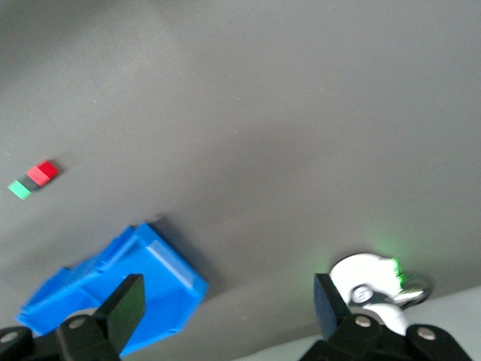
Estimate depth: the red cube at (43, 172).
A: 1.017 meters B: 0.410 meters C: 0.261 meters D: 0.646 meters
D

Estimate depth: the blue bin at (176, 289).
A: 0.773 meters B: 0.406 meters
A

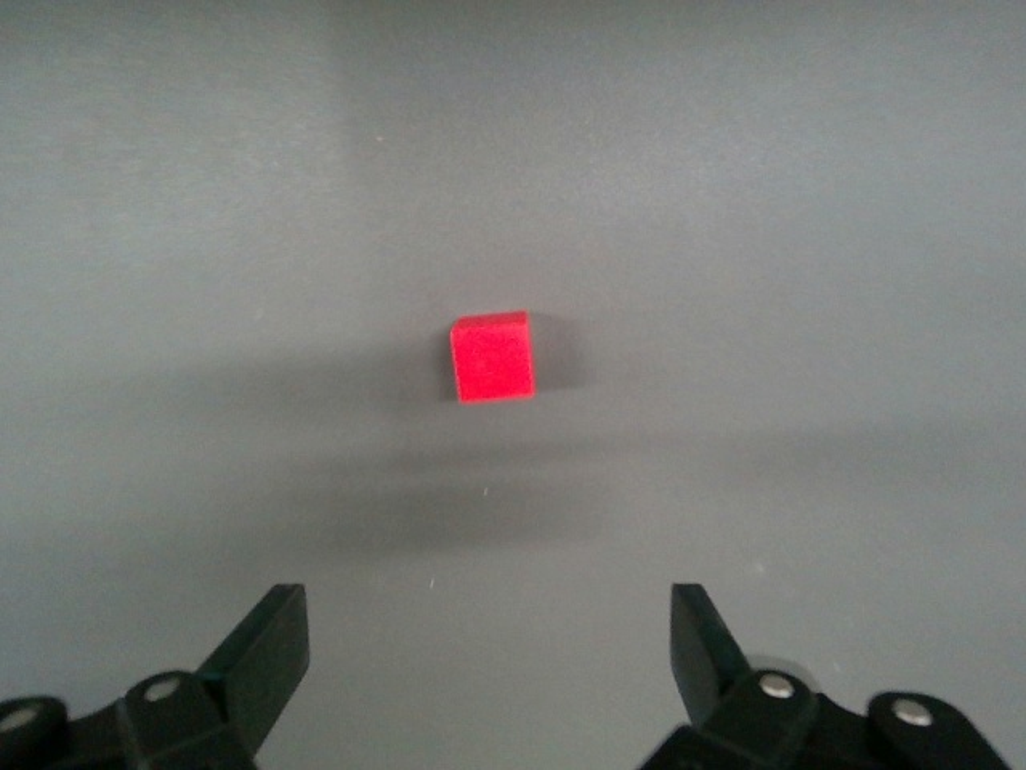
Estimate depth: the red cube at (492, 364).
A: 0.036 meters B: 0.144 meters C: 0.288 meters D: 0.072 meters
C

